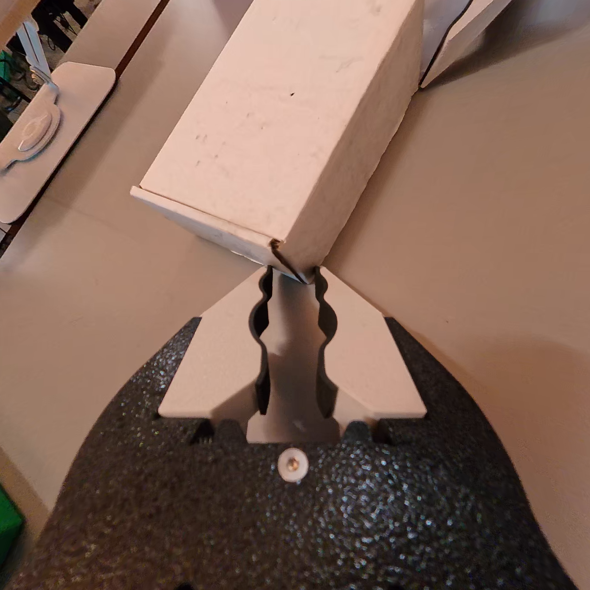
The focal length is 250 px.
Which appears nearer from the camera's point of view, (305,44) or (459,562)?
(459,562)

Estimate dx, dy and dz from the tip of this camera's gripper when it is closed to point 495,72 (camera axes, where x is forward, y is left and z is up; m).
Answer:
(0.000, -0.123, 0.123)

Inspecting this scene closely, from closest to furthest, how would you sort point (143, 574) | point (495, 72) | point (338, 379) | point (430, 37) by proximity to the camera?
point (143, 574)
point (338, 379)
point (495, 72)
point (430, 37)

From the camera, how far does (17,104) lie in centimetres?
214.7

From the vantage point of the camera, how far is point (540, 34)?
0.150 metres

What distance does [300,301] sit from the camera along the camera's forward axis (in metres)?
0.154

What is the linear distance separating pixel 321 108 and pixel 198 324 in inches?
4.60

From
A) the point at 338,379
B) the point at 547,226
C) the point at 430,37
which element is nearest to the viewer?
the point at 338,379

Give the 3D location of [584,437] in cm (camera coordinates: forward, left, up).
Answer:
(10.0, -11.7, -5.7)

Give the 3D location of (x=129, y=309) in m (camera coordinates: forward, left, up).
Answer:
(0.197, 0.131, -0.011)

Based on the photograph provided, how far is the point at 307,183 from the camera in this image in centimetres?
11.3

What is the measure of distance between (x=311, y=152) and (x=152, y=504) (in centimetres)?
13.1

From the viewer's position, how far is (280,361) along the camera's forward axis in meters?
0.148

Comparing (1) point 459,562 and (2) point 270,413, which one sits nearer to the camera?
(1) point 459,562

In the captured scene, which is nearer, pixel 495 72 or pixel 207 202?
pixel 207 202

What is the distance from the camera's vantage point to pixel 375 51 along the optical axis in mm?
119

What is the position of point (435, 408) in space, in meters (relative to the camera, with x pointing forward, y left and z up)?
(0.065, -0.037, -0.030)

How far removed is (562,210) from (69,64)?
1.894 ft

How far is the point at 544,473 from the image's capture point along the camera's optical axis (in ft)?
0.331

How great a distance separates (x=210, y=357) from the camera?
78 millimetres

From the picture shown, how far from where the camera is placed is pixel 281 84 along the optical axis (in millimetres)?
132

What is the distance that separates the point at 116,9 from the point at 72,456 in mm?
566

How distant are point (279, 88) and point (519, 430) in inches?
7.89

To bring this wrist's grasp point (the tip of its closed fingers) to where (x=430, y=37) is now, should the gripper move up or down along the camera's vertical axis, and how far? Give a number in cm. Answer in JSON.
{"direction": "up", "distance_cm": 16.6}

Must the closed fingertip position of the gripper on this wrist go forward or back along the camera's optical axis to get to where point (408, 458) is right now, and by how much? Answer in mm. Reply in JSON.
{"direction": "back", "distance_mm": 101}

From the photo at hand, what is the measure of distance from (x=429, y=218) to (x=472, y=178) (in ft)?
0.105

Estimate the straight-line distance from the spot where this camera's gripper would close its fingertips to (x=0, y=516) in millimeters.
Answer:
259
